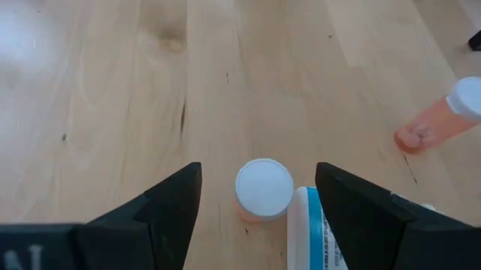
### If I pad the canvas so the pink bottle at pixel (452, 116) ends up centred, which side needs no padding, right or left?
Left

### Taking x as the pixel column, increasing rightward, which object would argmin over x return: the white cap at pixel (264, 183) or the pink bottle at pixel (452, 116)?
The white cap

